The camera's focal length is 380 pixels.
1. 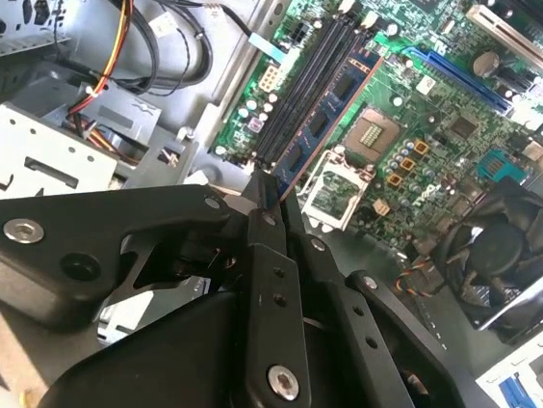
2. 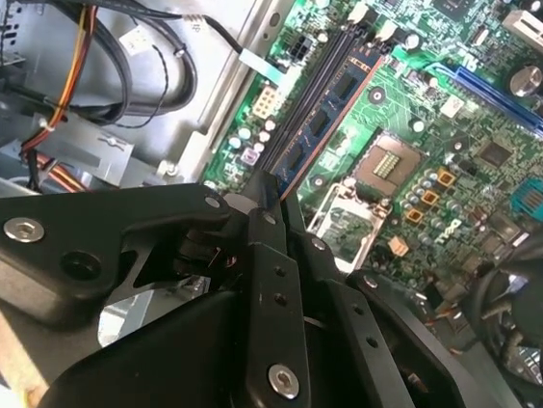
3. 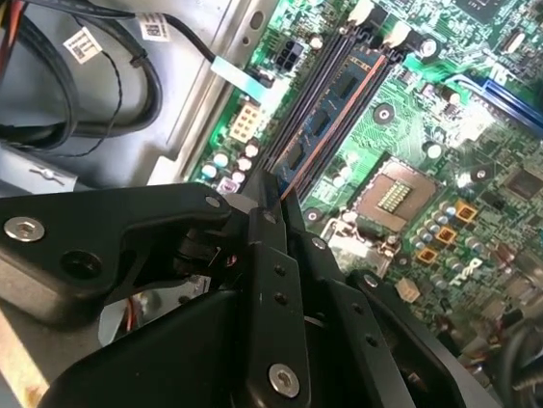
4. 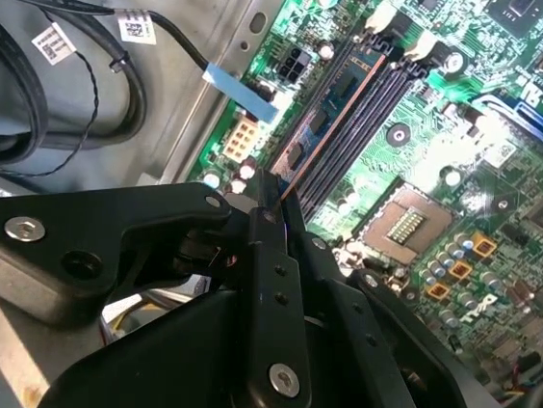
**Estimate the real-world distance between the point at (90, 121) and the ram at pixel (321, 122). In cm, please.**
Close to 12 cm.

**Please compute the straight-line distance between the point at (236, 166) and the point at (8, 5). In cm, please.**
About 12 cm, straight-line.

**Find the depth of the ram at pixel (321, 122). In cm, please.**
The ram at pixel (321, 122) sits about 18 cm away.

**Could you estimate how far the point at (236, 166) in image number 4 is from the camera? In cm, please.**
Maybe 19 cm.

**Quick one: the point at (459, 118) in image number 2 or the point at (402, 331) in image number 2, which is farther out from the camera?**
The more distant is the point at (459, 118) in image number 2.

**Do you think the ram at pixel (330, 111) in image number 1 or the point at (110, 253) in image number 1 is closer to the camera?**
the point at (110, 253) in image number 1

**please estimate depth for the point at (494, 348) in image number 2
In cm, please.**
The depth is 26 cm.

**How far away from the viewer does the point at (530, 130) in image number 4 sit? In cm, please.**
18 cm.

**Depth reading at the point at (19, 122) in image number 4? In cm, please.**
Roughly 19 cm from the viewpoint.

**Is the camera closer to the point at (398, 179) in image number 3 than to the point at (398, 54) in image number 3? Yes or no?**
No

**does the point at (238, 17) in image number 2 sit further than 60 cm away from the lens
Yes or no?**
No

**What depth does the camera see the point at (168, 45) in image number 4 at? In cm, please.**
About 18 cm.

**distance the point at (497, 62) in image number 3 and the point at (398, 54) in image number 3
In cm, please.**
roughly 6 cm

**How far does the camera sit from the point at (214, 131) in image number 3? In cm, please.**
Estimated at 22 cm.

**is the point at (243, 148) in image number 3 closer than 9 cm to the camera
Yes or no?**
No

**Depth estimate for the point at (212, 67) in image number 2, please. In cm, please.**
Maybe 27 cm.

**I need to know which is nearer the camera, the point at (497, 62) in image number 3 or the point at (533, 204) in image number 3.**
The point at (497, 62) in image number 3, it seems.

